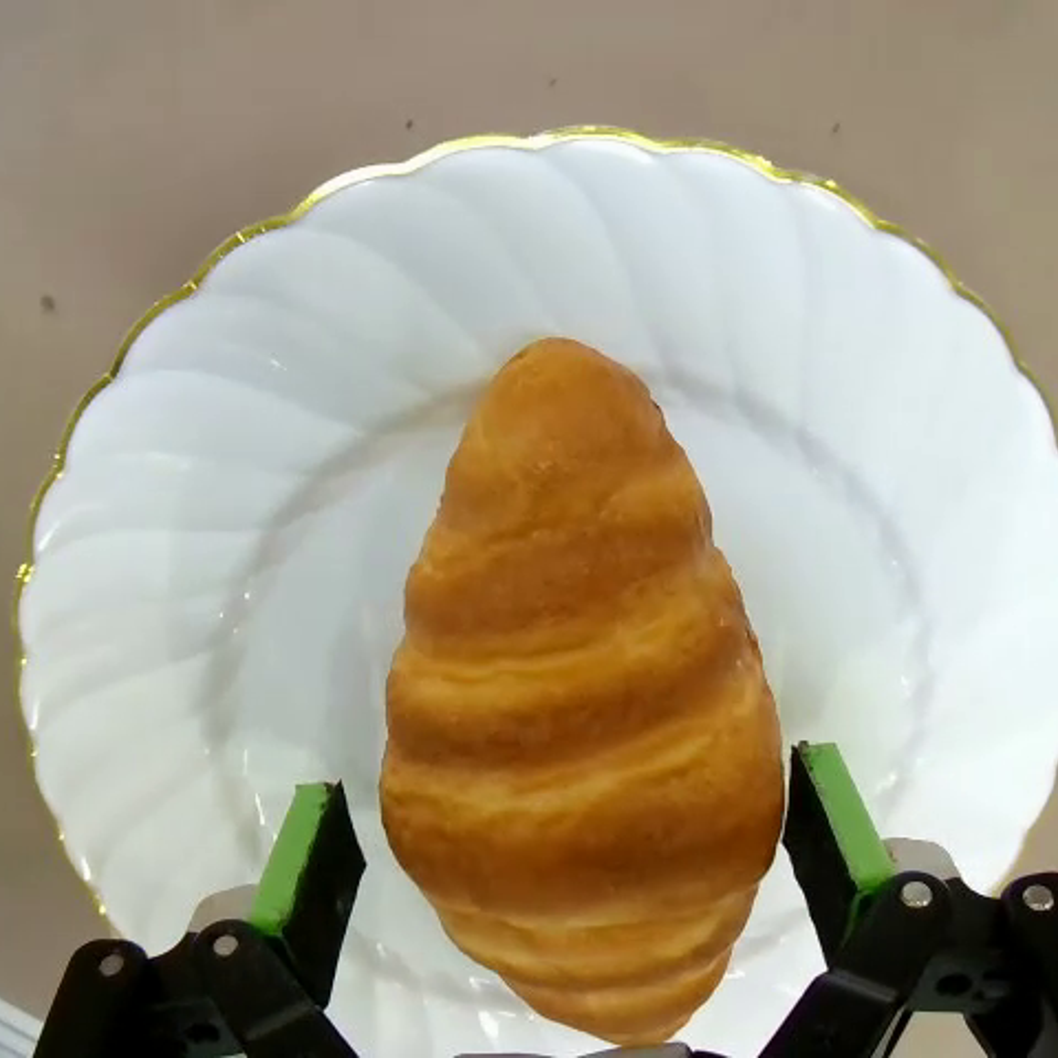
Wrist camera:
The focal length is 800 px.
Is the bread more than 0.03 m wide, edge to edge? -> Yes.
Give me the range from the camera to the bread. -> Approximately 0.113 m.
